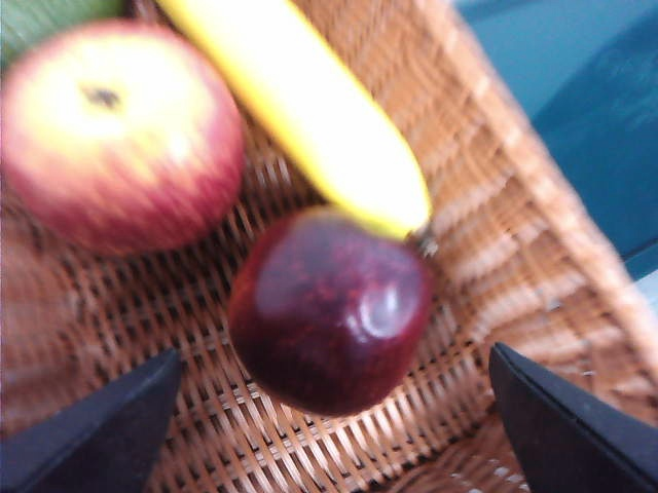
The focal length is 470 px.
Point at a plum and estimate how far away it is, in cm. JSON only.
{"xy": [329, 309], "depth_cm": 12.4}
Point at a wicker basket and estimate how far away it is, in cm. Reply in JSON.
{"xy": [513, 206], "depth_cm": 15.6}
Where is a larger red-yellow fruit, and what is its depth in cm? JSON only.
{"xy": [118, 133], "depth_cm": 12.5}
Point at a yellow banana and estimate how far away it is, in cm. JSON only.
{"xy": [307, 114], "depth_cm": 16.1}
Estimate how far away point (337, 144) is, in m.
0.159
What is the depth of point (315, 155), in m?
0.160
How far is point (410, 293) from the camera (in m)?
0.133
